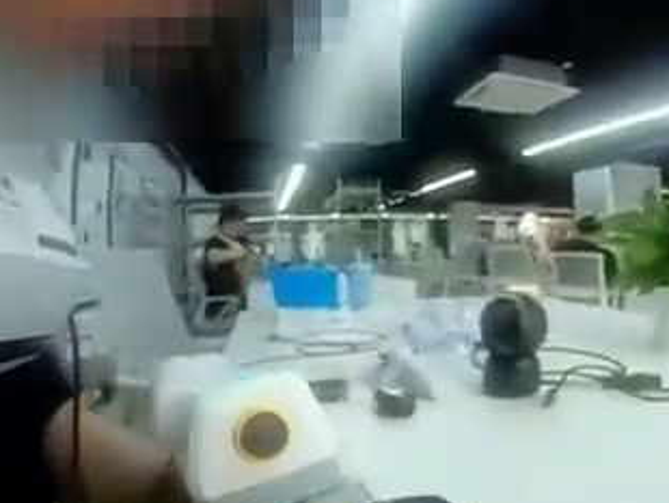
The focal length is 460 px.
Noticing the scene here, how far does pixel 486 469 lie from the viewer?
360 millimetres

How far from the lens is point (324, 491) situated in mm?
211

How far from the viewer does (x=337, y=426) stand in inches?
19.79

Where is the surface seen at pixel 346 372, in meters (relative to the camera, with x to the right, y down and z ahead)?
(0.017, 0.201, 0.749)

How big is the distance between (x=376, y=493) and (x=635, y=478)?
0.23m

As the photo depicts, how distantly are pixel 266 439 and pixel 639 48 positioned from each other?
13.135 feet

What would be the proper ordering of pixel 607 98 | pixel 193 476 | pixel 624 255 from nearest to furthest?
pixel 193 476, pixel 624 255, pixel 607 98

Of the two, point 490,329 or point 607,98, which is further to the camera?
point 607,98

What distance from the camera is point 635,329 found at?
94.6 centimetres

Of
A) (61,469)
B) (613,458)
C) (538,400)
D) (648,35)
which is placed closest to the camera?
(61,469)

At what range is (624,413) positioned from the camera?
44.3cm

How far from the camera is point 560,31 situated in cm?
297.4

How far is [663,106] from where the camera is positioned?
3.45m

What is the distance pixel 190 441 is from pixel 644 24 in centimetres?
372.9

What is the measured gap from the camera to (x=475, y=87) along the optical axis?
3915 millimetres

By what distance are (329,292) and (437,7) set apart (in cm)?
257.8

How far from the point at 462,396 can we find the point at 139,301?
1079 mm

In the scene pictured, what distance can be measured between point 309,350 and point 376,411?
390 millimetres

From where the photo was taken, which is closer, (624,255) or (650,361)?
(650,361)

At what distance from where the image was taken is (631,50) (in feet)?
9.58

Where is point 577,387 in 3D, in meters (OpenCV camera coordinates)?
(0.343, 0.192, 0.566)

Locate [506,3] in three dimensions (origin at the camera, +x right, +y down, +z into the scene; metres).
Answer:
(1.120, -1.846, 2.805)

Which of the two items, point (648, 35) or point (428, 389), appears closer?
point (428, 389)
